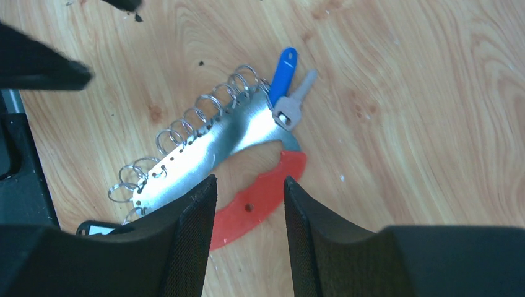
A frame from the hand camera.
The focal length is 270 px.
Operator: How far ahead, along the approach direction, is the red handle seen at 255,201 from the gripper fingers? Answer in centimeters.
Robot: ~2.0 centimeters.
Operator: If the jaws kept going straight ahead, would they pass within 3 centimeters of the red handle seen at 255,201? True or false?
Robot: False.
